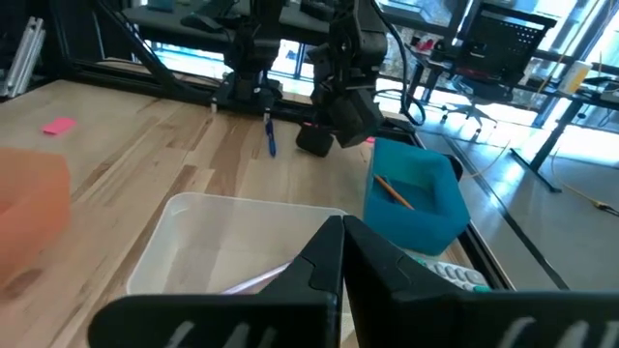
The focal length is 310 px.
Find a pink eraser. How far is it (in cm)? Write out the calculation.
Pixel: (59, 126)
Endpoints: (45, 134), (71, 118)
Size in the image = √((71 - 45)² + (134 - 118)²) = 31 px
Physical size ≈ 4.8 cm
Depth = focal length × physical size / size in the image = 310 × 4.8 / 31 = 48.0 cm
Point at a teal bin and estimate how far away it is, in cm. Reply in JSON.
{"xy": [414, 197], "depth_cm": 51.3}
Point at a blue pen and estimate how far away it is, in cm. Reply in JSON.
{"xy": [271, 135], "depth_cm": 58.6}
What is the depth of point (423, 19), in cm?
322.4
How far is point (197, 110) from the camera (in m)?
0.624
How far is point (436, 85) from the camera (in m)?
3.469
